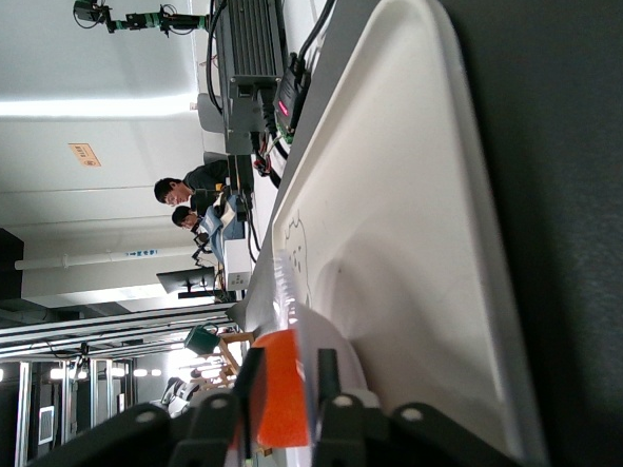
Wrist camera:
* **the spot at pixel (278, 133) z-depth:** 41.9 cm
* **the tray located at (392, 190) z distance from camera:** 17.1 cm
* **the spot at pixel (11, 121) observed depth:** 301.5 cm
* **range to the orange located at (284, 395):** 20.5 cm
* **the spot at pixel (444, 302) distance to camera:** 13.8 cm
